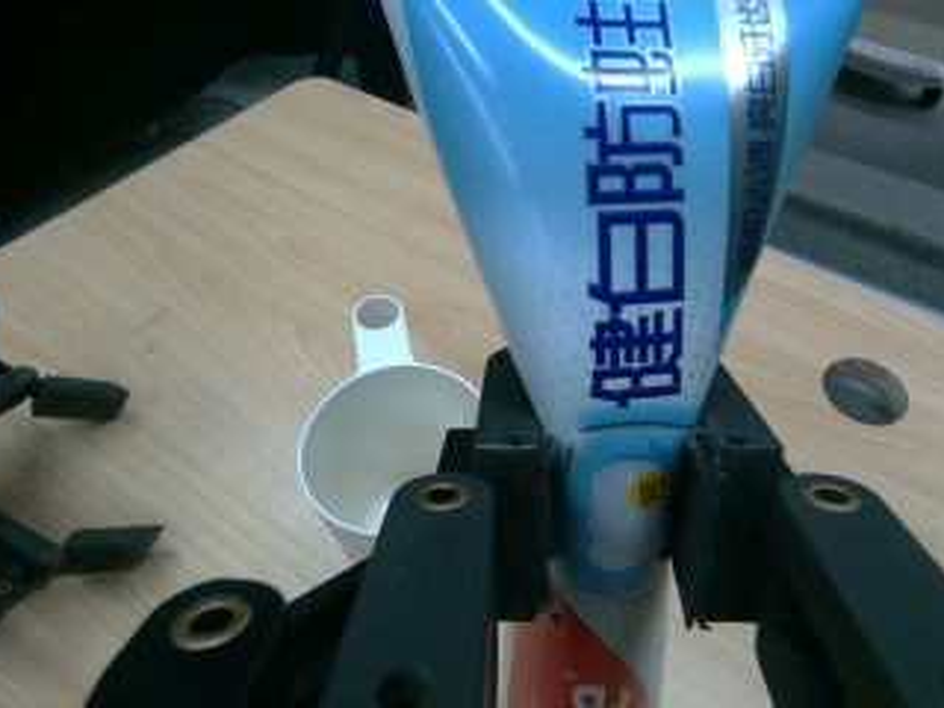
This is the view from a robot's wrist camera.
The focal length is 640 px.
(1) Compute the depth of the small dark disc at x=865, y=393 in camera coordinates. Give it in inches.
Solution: 15.4 inches
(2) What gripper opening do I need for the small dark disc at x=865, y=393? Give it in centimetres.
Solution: 4.9 centimetres
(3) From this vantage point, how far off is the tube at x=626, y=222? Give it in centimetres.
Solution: 6.9 centimetres
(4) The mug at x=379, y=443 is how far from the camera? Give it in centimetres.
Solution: 29.6 centimetres
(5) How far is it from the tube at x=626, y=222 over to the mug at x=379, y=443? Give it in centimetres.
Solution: 24.8 centimetres
